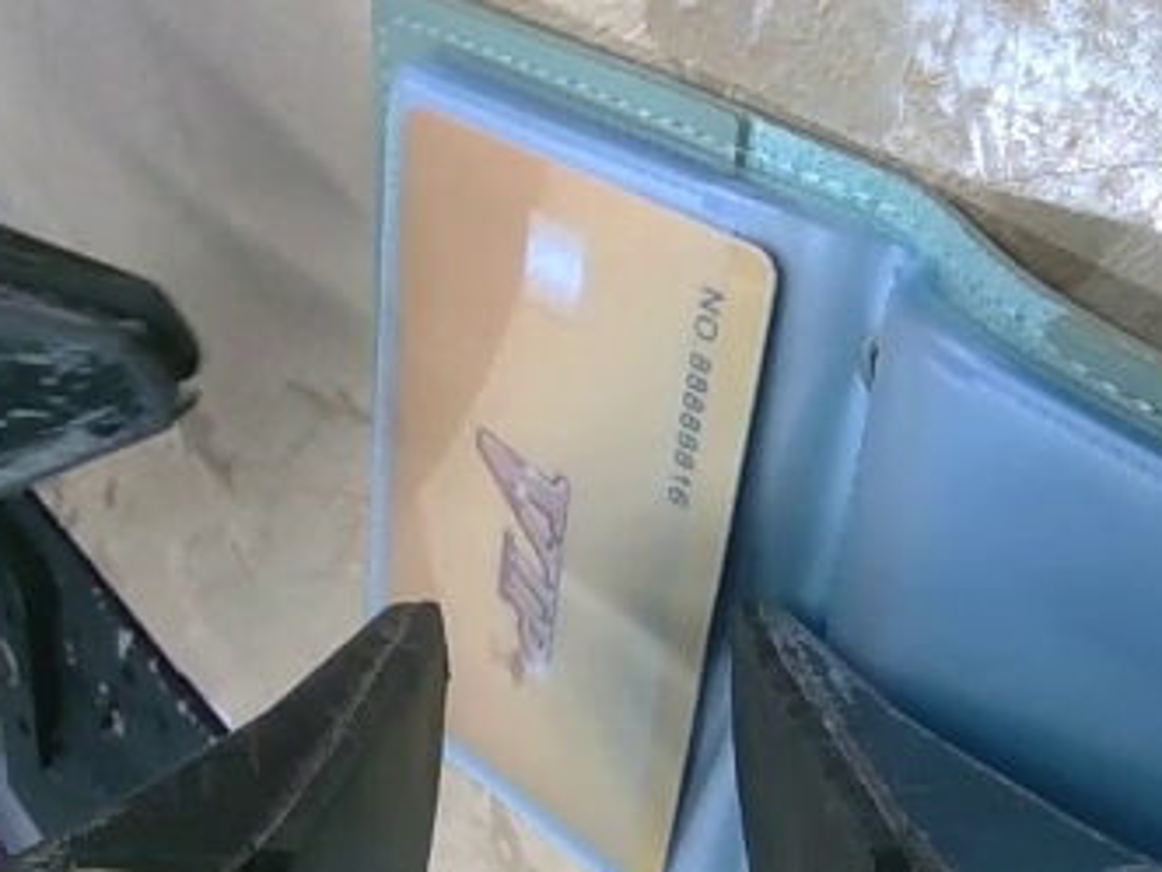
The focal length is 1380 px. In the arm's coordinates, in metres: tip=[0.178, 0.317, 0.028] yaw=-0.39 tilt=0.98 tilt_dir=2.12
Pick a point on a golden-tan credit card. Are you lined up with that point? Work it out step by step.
Golden-tan credit card: at (579, 327)
Where the gripper would land if it went straight down: (640, 612)
Gap right in the picture ≈ -0.008 m
Gap up in the picture ≈ 0.032 m
Picture right, in the arm's axes = (cos(yaw), sin(yaw)) = (cos(-0.39), sin(-0.39)) = (0.925, -0.380)
Picture up, in the arm's axes = (-sin(yaw), cos(yaw)) = (0.380, 0.925)
Move = gap right · picture right + gap up · picture up = -0.008 · (0.925, -0.380) + 0.032 · (0.380, 0.925) = (0.005, 0.033) m
Goal = tip + move = (0.178, 0.317) + (0.005, 0.033) = (0.183, 0.350) m
Distance to move = √(0.005² + 0.033²) = 0.033 m
Lined up (within 0.02 m)? 0.033 ≥ 0.02, so no
